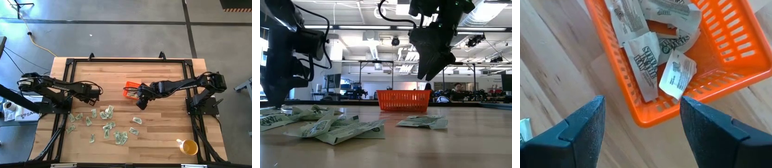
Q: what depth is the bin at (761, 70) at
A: The depth is 13.8 cm.
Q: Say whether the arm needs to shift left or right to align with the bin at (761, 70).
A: Right.
